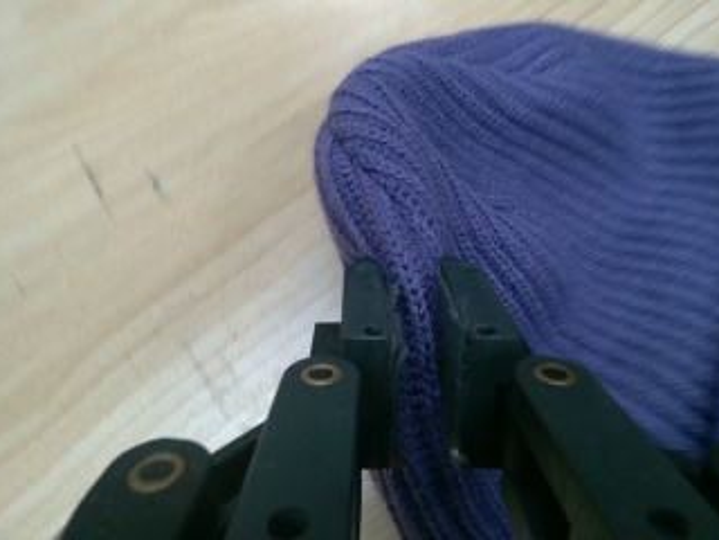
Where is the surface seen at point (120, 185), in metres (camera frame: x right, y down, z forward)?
(-0.096, -0.034, 0.195)

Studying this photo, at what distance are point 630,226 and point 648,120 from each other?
0.04 metres

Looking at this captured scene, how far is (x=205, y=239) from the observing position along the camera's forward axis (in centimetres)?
18.4

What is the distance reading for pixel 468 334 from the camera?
0.255ft

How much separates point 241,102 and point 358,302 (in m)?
0.14

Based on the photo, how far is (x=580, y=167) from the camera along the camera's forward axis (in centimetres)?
16.6

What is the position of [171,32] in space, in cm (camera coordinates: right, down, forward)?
(-8.4, -10.6, 21.7)

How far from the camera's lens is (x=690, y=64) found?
0.18 meters

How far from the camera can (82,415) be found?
0.17 metres

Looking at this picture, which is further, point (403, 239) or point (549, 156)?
point (549, 156)

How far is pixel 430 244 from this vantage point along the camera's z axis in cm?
10.9

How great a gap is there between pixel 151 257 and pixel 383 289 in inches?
4.80

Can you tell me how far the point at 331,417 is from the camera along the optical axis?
63 millimetres

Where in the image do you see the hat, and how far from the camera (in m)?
(603, 192), 0.167 m

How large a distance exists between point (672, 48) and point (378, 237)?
0.550 ft

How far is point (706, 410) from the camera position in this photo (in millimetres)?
133

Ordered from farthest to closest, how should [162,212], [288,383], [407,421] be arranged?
1. [162,212]
2. [407,421]
3. [288,383]

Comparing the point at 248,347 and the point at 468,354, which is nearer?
the point at 468,354
